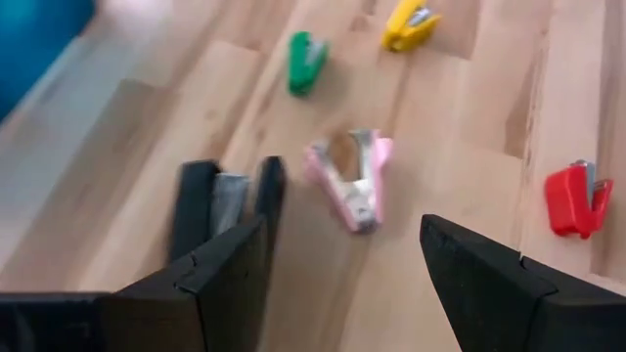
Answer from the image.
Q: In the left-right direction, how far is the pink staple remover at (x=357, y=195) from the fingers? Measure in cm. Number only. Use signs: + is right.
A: 1.3
